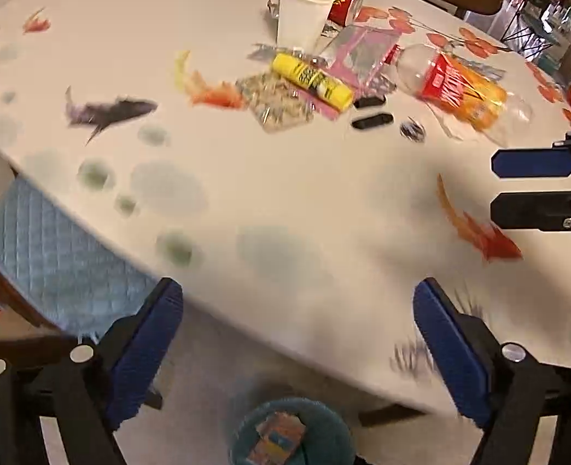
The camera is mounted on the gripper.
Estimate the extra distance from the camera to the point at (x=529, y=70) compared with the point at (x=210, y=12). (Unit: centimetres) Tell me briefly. Something like 12.1 cm.
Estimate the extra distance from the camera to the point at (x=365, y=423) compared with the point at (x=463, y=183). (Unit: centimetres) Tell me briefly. Something like 50.4 cm.
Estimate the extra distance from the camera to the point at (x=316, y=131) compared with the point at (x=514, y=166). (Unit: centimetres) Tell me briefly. Something like 16.0 cm.
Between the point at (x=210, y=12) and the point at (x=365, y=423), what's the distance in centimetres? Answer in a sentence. The distance is about 101.7 cm.
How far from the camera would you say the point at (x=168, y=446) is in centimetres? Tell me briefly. Approximately 74.1 cm.
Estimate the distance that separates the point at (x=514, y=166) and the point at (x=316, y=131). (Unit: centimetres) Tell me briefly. 20.2 cm or so.
